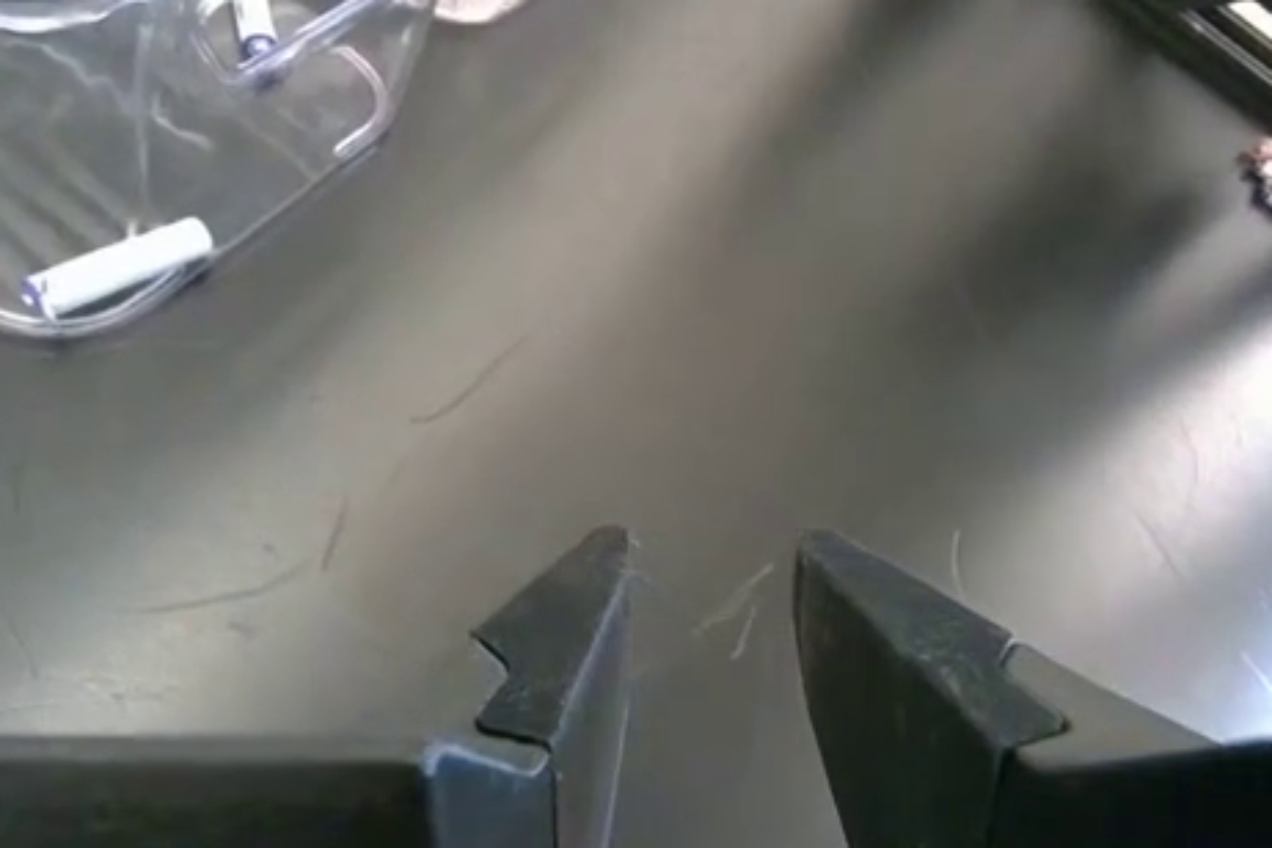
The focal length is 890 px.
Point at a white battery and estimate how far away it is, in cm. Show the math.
Location: (152, 254)
Edges: (27, 302), (207, 232)
Size in the image = √((207 − 27)² + (302 − 232)²) = 193 px
True size ≈ 4.6 cm
Distance from the camera = focal length × true size ÷ size in the image = 890 × 4.6 ÷ 193 = 21.2 cm
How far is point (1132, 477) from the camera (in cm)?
35.9
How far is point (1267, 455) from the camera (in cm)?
40.5
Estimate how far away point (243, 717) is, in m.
0.196
